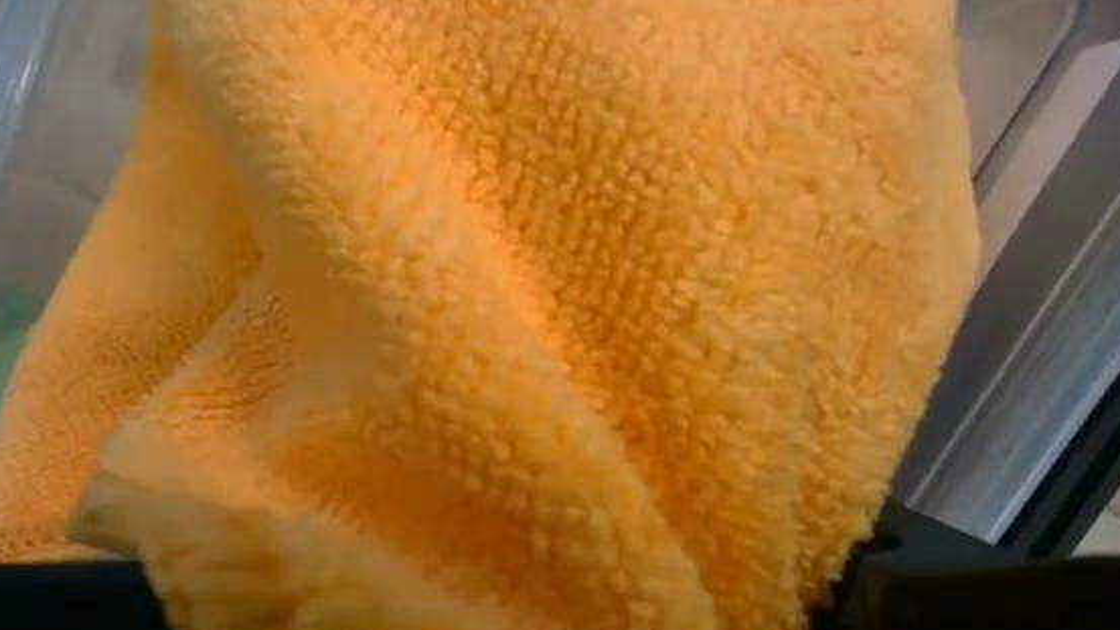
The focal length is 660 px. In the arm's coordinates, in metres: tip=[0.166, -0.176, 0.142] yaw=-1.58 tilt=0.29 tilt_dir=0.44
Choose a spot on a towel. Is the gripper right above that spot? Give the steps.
Towel: pixel (527, 294)
Spot straight below the gripper: (562, 424)
Error right in the picture ≈ -0.002 m
Error up in the picture ≈ 0.025 m
Picture right, in the arm's axes = (cos(yaw), sin(yaw)) = (cos(-1.58), sin(-1.58)) = (-0.009, -1.000)
Picture up, in the arm's axes = (-sin(yaw), cos(yaw)) = (1.000, -0.009)
Move = error right · picture right + error up · picture up = -0.002 · (-0.009, -1.000) + 0.025 · (1.000, -0.009) = (0.025, 0.002) m
Goal = tip + move = (0.166, -0.176) + (0.025, 0.002) = (0.191, -0.174) m
Distance to move = √(0.025² + 0.002²) = 0.025 m
Lined up (within 0.02 m)? 0.025 ≥ 0.02, so no
